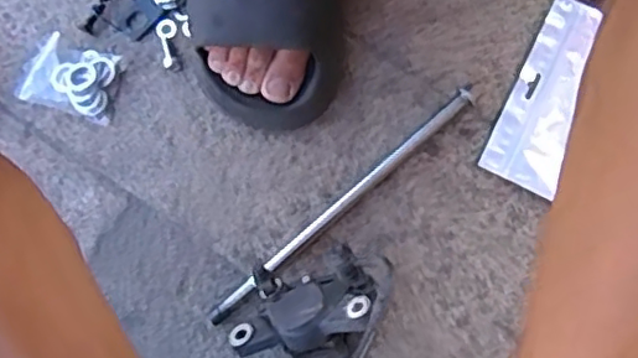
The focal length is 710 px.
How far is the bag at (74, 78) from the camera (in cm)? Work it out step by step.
Edge pixels: (23, 66), (114, 94)
Real span: about 7.5 cm
Span in pixels = sqrt((114 - 23)^2 + (94 - 66)^2) = 95 px
Depth = focal length * real span / span in pixels = 710 * 7.5 / 95 = 56.1 cm
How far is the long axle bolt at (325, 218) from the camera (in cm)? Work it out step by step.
Edge pixels: (210, 323), (471, 91)
Real span: about 26.9 cm
Span in pixels = sqrt((471 - 210)^2 + (323 - 91)^2) = 349 px
Depth = focal length * real span / span in pixels = 710 * 26.9 / 349 = 54.7 cm
